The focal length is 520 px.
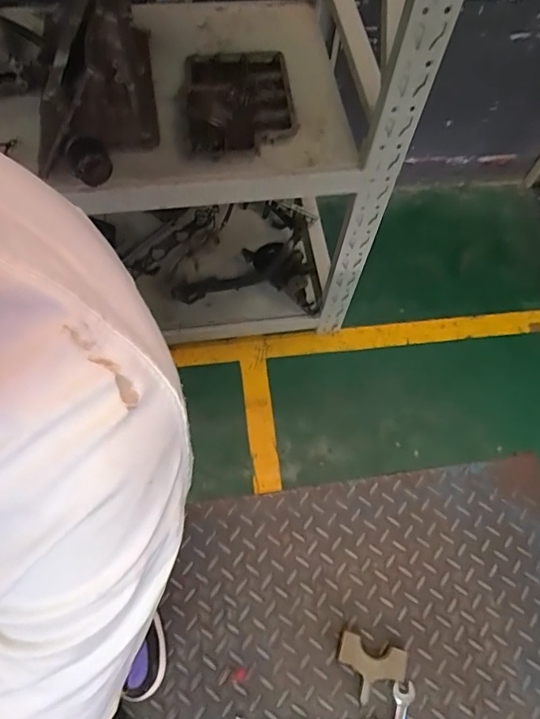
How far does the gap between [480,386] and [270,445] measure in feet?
2.413

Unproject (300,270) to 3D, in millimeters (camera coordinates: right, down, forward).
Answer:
(97, -286, 1655)

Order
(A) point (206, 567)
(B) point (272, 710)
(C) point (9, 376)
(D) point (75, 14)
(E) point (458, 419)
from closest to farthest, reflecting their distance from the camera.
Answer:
(C) point (9, 376), (B) point (272, 710), (A) point (206, 567), (D) point (75, 14), (E) point (458, 419)

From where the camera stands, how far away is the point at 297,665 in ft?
2.492

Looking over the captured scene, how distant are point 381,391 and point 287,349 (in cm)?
34.0

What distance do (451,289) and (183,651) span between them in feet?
4.755

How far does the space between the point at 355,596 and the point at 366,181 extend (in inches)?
31.50

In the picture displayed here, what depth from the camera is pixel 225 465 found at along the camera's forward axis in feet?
5.275

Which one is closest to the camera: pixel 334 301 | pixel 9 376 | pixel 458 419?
pixel 9 376

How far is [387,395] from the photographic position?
170.9 cm

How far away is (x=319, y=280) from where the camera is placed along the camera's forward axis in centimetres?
167.6

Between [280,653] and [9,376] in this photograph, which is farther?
[280,653]

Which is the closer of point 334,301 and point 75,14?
point 75,14

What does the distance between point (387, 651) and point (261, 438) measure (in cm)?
88.4

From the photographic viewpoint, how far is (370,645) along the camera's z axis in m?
0.769

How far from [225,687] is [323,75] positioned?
3.933 ft

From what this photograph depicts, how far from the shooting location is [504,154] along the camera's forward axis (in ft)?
5.767

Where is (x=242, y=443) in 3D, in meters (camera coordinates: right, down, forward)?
(-0.084, 0.261, 1.611)

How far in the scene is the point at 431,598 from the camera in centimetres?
80.4

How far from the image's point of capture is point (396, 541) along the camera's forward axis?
2.749 feet

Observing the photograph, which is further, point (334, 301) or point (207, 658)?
point (334, 301)

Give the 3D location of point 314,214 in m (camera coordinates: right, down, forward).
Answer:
(0.146, -0.479, 1.713)

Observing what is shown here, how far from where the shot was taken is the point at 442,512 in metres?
0.854
